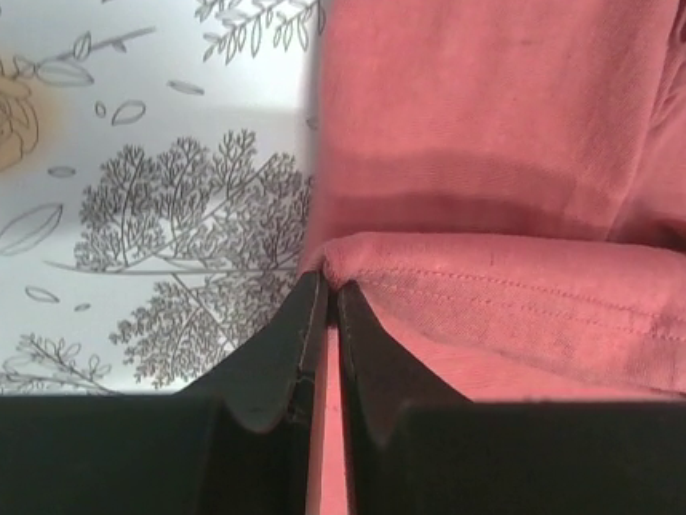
Question: How far is pixel (130, 205) to pixel (677, 40) in centimeters? Reply in plain English.
Answer: 16.1 centimeters

Question: Which would the camera see as farther away: pixel (677, 40) or pixel (231, 362)? Reply in plain English.
Answer: Pixel (677, 40) is further away.

Question: How far into the scene is pixel (178, 291), counting from the camera in centimeters? Reply in plain English.
Answer: About 18.2 centimeters from the camera.

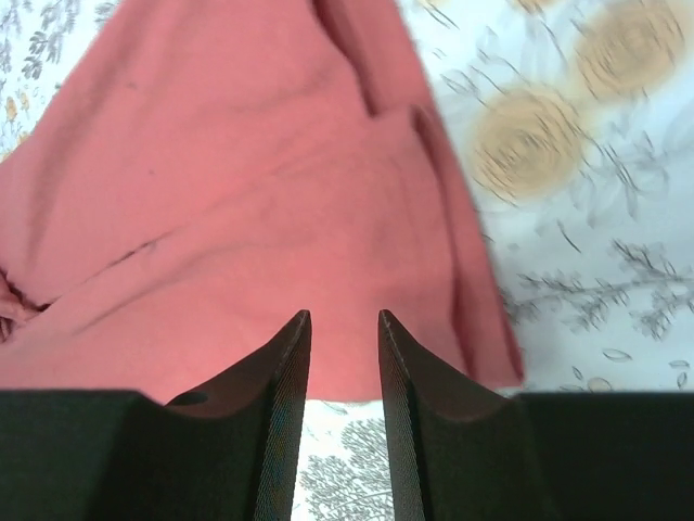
Question: How far is pixel (11, 134) to pixel (242, 51) in centimeters? Reply in plain English.
Answer: 28.4 centimeters

Question: Which would the camera see as farther away: pixel (309, 58) or pixel (311, 377)? Reply in plain English.
Answer: Pixel (311, 377) is further away.

Question: How far into the scene is pixel (359, 109), counting from the camera in centimeters? Reply in plain English.
Answer: About 18.3 centimeters from the camera.

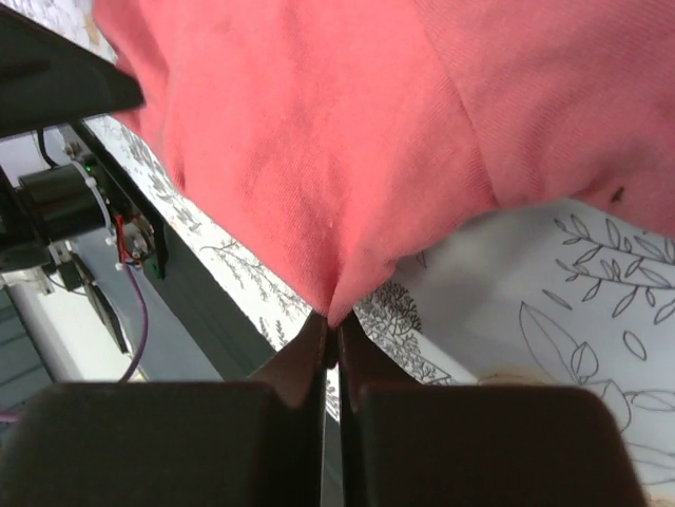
Question: How far is pixel (190, 45) to pixel (313, 286) in centimeters? Reply in plain English.
Answer: 9.5 centimeters

Question: Which would the camera see as farther away: pixel (190, 45) or pixel (287, 363)? Reply in plain English.
Answer: Pixel (190, 45) is further away.

Question: How far into the scene is pixel (313, 286), counting from the camera in centimeters? Reply in plain English.
Answer: About 13.1 centimeters from the camera.

